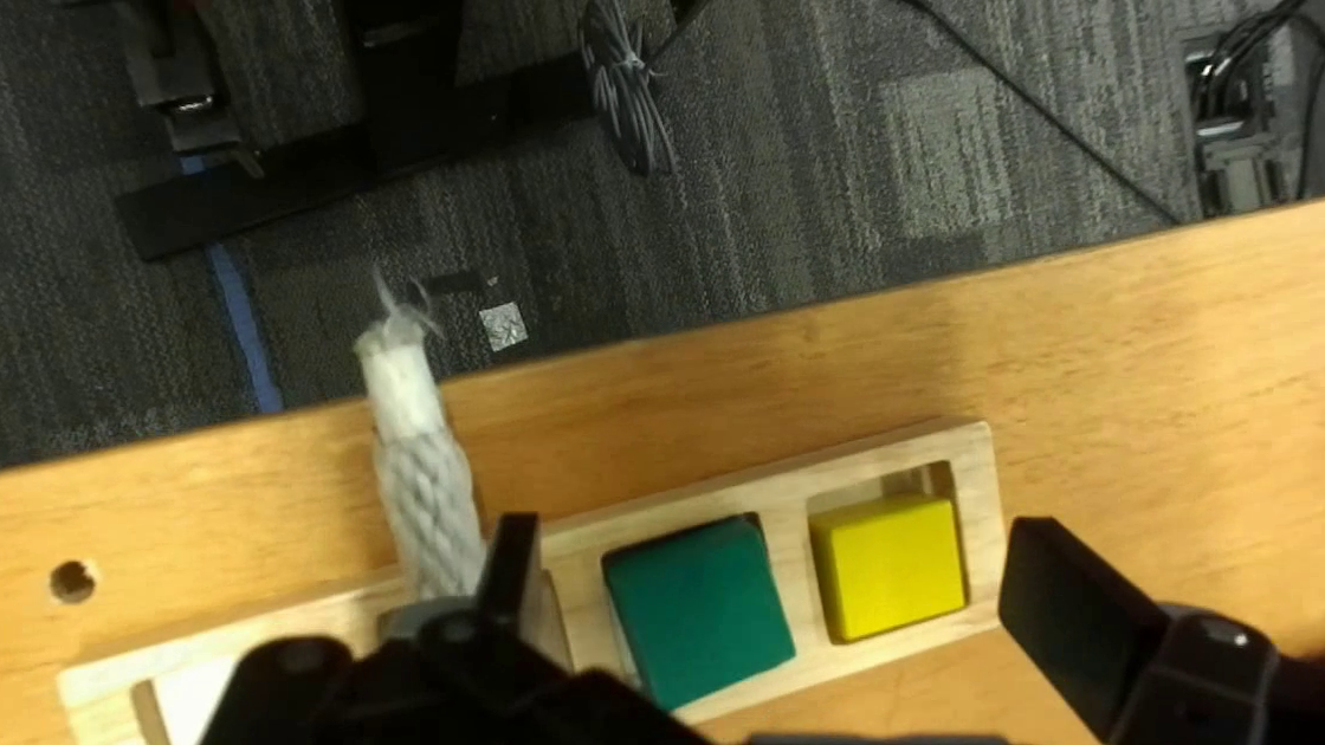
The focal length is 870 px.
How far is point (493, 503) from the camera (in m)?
0.198
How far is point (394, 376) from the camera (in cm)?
16.8
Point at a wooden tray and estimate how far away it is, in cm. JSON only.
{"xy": [976, 522], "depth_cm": 21.4}
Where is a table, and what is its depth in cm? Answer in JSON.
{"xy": [1177, 356], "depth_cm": 23.5}
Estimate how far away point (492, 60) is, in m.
0.979
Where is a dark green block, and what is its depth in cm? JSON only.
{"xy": [699, 608], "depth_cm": 19.4}
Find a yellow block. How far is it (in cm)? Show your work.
Pixel: (892, 568)
Edges: (817, 582), (961, 547)
Size in pixels = sqrt((961 - 817)**2 + (582 - 547)**2) = 148 px
True size ~ 3.7 cm
Distance from the camera = focal length * true size / size in pixels = 870 * 3.7 / 148 = 21.8 cm
